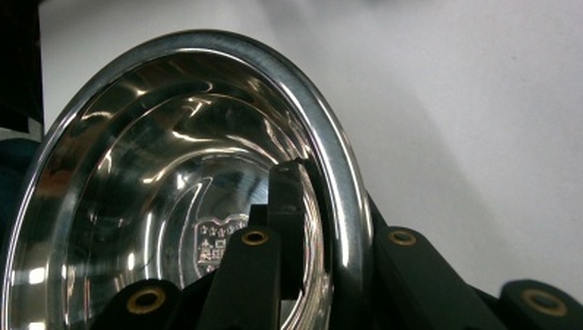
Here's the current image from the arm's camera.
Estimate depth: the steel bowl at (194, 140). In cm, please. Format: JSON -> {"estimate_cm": 14.7}
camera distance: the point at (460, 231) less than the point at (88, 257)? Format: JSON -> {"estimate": true}
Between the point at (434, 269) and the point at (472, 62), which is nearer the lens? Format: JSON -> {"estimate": "point at (434, 269)"}
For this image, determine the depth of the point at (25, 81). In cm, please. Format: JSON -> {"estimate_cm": 28.6}
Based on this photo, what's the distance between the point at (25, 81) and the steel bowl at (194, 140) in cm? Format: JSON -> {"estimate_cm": 25.2}
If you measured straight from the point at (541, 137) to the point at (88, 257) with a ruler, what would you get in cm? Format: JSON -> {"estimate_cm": 18.6}
